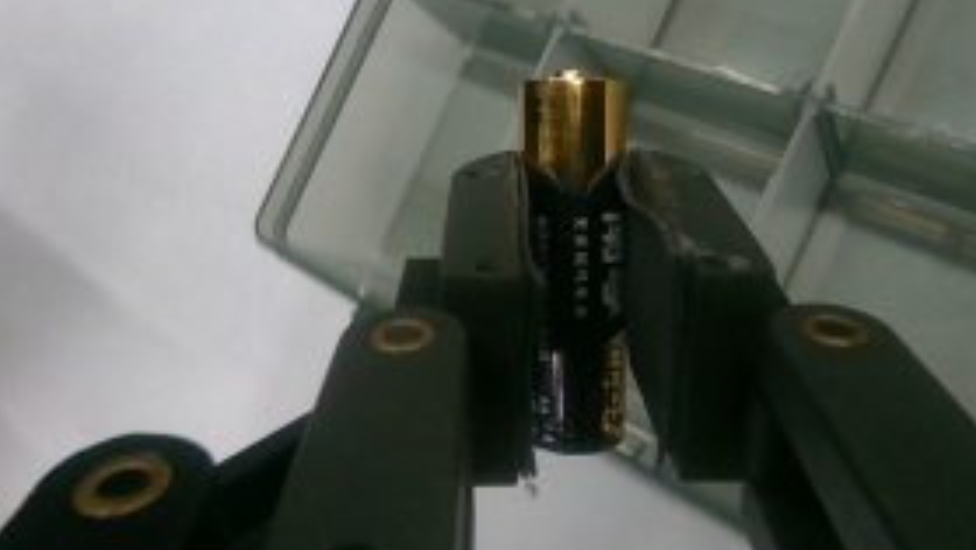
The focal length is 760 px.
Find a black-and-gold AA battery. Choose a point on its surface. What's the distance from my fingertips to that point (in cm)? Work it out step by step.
Where the fingertips would meet: pixel (576, 293), depth ≈ 11.2 cm
Black-and-gold AA battery: pixel (571, 103), depth ≈ 8.7 cm
Ahead = object depth - fingertip depth = 8.7 - 11.2 = -2.5 cm
Right of the fingertips ≈ -0.2 cm
Down from the fingertips ≈ -2.4 cm
Straight-line distance = √(ahead² + right² + down²) = √((-2.5)² + (-0.2)² + (-2.4)²) = 3.5 cm
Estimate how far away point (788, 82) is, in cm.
15.8
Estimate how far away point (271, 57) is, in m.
0.228
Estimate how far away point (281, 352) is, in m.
0.203
